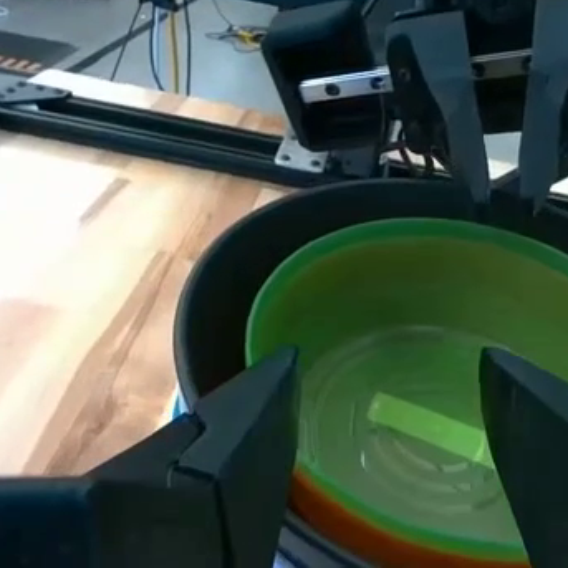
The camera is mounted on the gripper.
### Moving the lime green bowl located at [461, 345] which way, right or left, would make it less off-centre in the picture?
left

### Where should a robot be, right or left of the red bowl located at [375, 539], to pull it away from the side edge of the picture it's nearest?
left

